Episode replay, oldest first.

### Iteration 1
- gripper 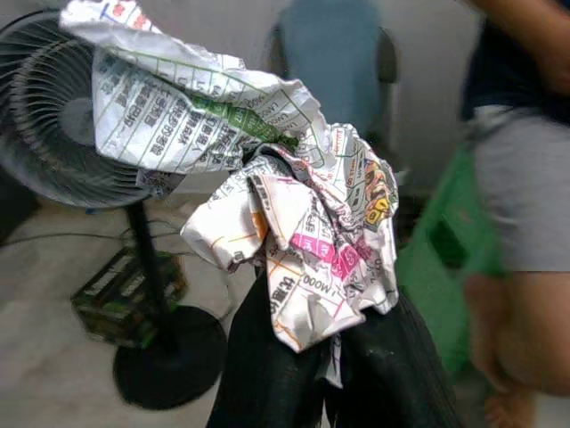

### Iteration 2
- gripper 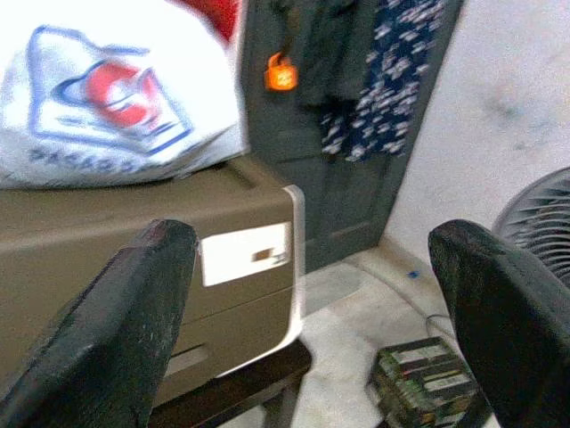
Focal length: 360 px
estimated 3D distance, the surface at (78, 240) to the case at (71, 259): 1.6 cm
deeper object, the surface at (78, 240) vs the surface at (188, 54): the surface at (188, 54)
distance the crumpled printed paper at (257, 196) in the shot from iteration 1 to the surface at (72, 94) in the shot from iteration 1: 51.8 cm
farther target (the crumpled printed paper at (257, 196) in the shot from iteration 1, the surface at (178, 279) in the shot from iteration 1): the surface at (178, 279) in the shot from iteration 1
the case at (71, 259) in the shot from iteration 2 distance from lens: 29.2 cm
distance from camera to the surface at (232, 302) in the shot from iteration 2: 38.9 cm
